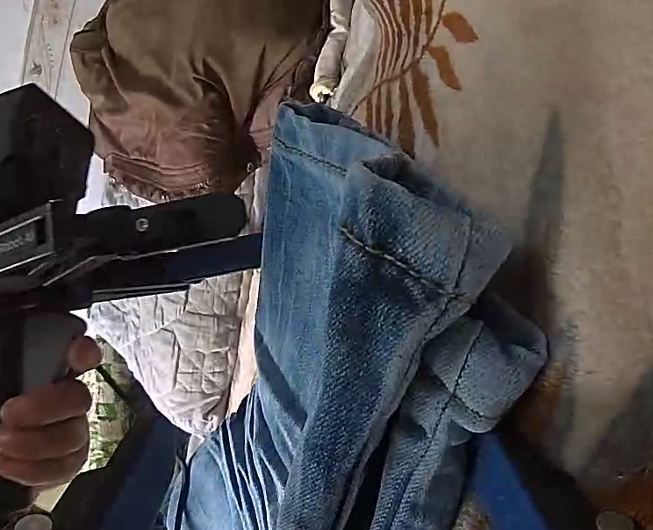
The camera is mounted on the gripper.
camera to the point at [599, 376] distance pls 87 millimetres
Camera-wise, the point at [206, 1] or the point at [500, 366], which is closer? the point at [500, 366]
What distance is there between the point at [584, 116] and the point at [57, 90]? 1158 millimetres
